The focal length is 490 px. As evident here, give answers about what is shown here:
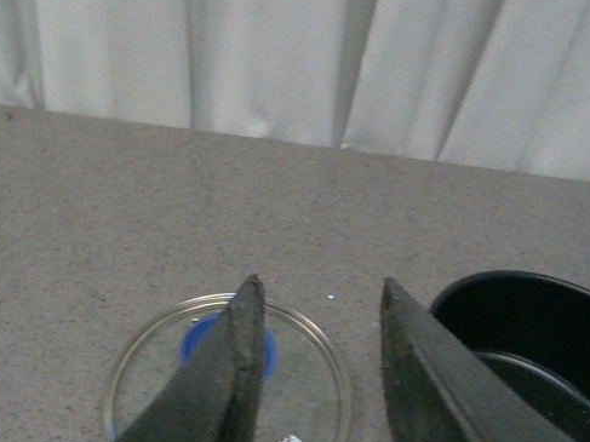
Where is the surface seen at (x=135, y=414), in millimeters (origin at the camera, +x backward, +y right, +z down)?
(-319, -106, 129)

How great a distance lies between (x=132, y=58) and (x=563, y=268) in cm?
53.3

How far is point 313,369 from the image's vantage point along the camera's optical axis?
1.194ft

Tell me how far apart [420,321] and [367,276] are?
1.218 feet

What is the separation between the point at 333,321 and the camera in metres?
0.404

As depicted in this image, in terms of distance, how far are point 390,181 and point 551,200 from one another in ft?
0.636

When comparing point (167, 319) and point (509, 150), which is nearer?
point (167, 319)

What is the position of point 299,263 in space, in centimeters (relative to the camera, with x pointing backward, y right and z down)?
(-45.4, 0.4, 3.9)

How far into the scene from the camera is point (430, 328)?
0.083 meters

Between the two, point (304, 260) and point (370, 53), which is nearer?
point (304, 260)

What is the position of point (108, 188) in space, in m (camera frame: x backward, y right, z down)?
(-0.512, -0.202, -0.035)

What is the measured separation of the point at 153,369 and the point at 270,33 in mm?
384

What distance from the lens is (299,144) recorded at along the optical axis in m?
0.626

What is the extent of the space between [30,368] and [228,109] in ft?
1.254

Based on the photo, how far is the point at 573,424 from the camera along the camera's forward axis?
34.8cm

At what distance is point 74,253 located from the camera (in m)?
0.432

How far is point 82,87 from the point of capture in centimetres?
60.6

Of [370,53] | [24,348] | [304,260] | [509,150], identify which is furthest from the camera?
[509,150]

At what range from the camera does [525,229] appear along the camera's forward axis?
1.760 ft

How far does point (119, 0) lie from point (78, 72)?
0.115m

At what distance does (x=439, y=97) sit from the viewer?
1.913 feet

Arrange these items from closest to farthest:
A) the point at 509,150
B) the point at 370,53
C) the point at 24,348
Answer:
the point at 24,348 < the point at 370,53 < the point at 509,150

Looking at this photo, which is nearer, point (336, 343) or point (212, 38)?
point (336, 343)
